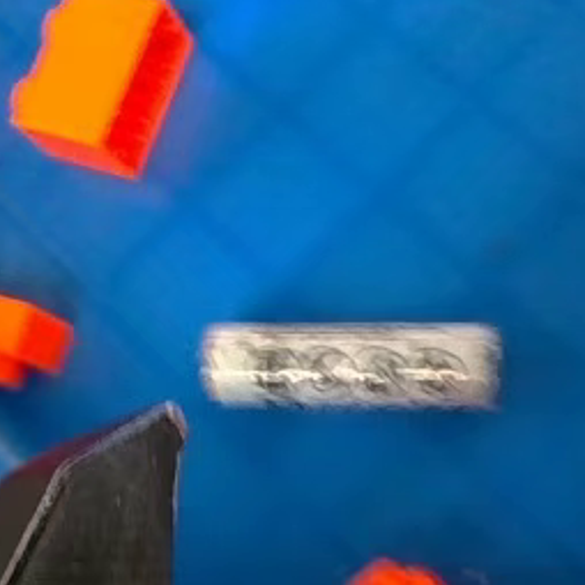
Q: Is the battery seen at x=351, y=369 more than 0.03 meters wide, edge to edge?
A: no
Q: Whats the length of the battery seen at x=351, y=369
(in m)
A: Looks like 0.048 meters.
